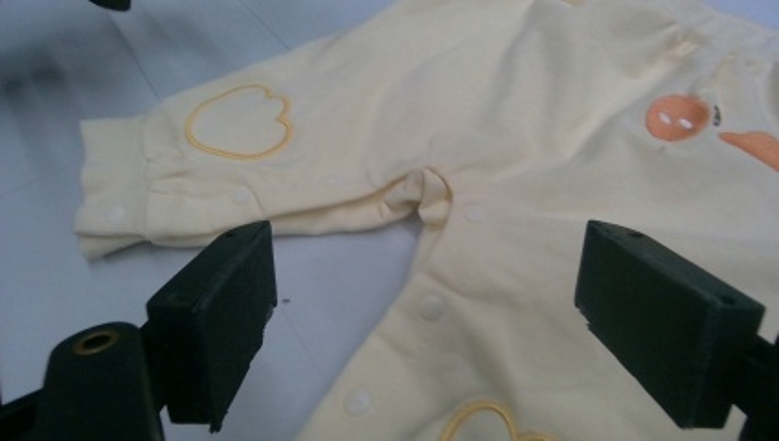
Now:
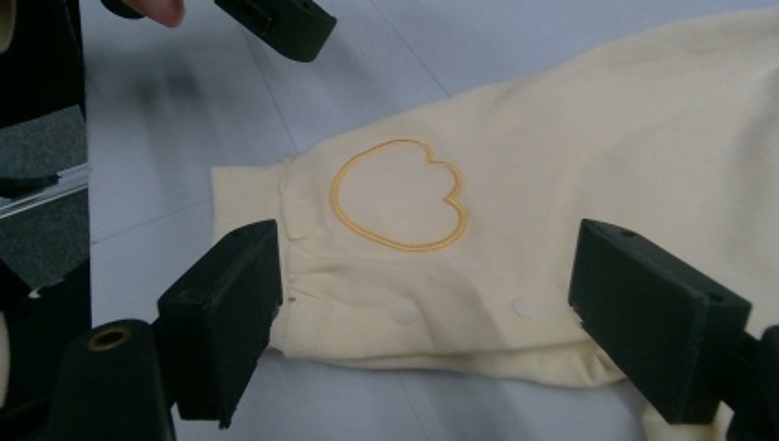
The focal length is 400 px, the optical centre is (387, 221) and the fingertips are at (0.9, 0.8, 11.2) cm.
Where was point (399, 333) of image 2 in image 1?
[237, 210]
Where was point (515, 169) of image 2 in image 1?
[333, 92]
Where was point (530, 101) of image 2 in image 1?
[348, 44]
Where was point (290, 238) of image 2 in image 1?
[147, 159]
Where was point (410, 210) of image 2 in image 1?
[249, 130]
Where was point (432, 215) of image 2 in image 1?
[266, 132]
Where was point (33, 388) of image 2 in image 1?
out of view
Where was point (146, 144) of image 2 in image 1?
[17, 125]
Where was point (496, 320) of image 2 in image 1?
[310, 189]
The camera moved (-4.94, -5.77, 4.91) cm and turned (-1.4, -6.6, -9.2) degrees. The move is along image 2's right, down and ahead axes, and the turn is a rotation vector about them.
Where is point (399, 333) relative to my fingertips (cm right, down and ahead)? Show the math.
Match in image 1: (237, 210)
Lens distortion: small
With the camera's turn undone = (237, 210) rotated by (1.4, 6.6, 9.2) degrees = (291, 181)
Disparity in y = 181 - 333 = -152 px
Pixels from centre = 181 - 221 = -40 px
Depth = (focal length * move down - pixels from centre * move ahead) / disparity = (400 * (-5.77) - (-40) * 4.91) / (-152) = (-2308 - (-196.4)) / (-152) = -2111.6 / (-152) = 13.9 cm
Right of the camera = (x - centre x) * depth / focal length = (399 - 387) * 13.9 / 400 = 0.4 cm
Down from the camera = (y - centre y) * depth / focal length = (333 - 221) * 13.9 / 400 = 3.9 cm
Offset = (right, down, depth) - fingertips = (0.4, 3.9, 13.9) - (0.9, 0.8, 11.2) = (-0.5, 3.1, 2.7) cm
Between the fingers? no
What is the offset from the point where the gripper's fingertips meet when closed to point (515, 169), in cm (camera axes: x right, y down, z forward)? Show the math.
Match in image 1: (333, 92)
Lens distortion: small
With the camera's turn undone = (333, 92) rotated by (1.4, 6.6, 9.2) degrees = (401, 79)
Disparity in x = 401 - 515 = -114 px
Pixels from centre = 401 - 387 = 14 px
Depth = (focal length * move right - pixels from centre * move ahead) / disparity = (400 * (-4.94) - 14 * 4.91) / (-114) = (-1976 - 68.74) / (-114) = -2044.74 / (-114) = 17.9 cm
Right of the camera = (x - centre x) * depth / focal length = (515 - 387) * 17.9 / 400 = 5.7 cm
Down from the camera = (y - centre y) * depth / focal length = (169 - 221) * 17.9 / 400 = -2.3 cm
Offset = (right, down, depth) - fingertips = (5.7, -2.3, 17.9) - (0.9, 0.8, 11.2) = (4.8, -3.1, 6.7) cm
Between the fingers? no
